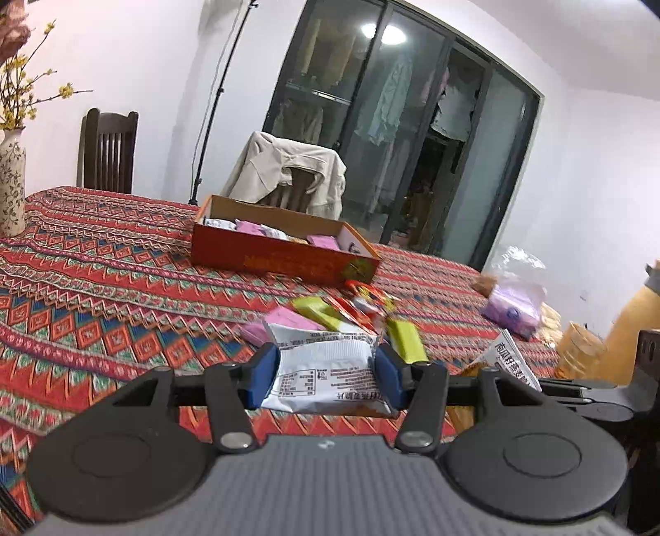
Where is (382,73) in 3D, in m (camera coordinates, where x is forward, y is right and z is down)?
(1.915, 0.400, -1.496)

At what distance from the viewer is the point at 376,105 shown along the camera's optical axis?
2031 millimetres

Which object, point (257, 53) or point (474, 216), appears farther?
point (474, 216)

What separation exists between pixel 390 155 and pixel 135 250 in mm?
2158

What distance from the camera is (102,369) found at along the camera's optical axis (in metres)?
0.22

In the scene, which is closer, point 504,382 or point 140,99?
point 504,382

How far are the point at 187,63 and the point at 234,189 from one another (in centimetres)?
96.7

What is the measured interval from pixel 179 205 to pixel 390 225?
6.347 ft

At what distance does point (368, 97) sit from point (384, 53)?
390 millimetres

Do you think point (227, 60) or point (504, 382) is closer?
point (504, 382)

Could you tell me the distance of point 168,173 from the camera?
178.3 cm

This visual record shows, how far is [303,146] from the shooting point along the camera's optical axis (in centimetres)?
135.7

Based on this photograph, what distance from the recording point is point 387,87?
197.7cm

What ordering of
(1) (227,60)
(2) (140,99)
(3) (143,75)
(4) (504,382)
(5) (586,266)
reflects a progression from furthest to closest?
(5) (586,266) → (1) (227,60) → (2) (140,99) → (3) (143,75) → (4) (504,382)

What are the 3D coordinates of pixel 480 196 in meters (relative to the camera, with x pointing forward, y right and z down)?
(2.502, 1.381, -0.711)

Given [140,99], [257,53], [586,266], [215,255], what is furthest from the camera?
[586,266]

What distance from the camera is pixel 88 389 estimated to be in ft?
0.64

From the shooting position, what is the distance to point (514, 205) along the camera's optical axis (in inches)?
98.30

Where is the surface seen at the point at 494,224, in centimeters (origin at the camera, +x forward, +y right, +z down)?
(261.4, 158.2, -48.6)

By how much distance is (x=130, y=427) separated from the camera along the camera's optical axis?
0.06m

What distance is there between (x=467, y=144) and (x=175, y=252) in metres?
2.54

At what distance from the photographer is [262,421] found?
0.24m

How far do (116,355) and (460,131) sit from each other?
3.30 m
